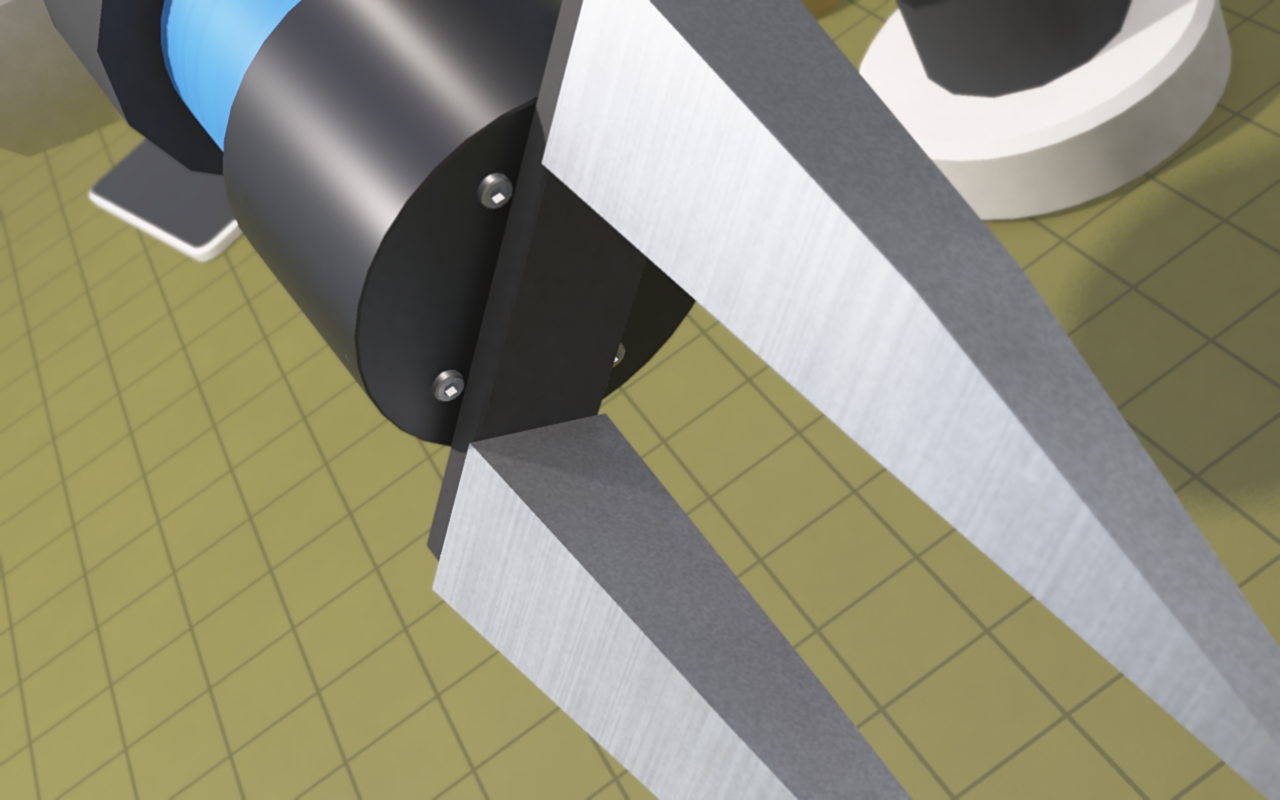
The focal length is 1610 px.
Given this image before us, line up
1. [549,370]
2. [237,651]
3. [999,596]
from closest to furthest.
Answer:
[549,370], [999,596], [237,651]

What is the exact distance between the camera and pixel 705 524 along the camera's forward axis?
0.52 metres

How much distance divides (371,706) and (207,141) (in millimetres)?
275

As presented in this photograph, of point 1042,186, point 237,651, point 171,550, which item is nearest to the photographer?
point 1042,186

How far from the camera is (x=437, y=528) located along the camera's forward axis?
258 mm

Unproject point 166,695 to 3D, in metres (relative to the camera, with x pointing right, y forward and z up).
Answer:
(-0.170, 0.578, -0.106)

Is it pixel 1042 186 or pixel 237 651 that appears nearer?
pixel 1042 186

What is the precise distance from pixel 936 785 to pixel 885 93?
25.7 centimetres

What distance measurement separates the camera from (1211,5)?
0.53 m

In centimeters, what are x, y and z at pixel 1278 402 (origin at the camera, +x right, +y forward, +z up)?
(17.8, 44.9, -0.1)

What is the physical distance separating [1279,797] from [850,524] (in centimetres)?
33.7

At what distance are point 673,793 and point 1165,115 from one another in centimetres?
37.0

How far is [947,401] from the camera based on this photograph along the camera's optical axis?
17.1 centimetres

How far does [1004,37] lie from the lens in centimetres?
52.0

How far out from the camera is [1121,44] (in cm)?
52.8

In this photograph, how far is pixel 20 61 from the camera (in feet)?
1.03

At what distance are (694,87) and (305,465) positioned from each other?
47.0cm

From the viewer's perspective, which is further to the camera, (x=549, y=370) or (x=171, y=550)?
(x=171, y=550)

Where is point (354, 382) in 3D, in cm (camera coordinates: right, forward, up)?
(-11.7, 65.9, 0.7)

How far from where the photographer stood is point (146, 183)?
0.86 m

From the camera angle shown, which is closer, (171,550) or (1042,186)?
(1042,186)

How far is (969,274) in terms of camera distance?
0.18 meters

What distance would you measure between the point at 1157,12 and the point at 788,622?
238 mm
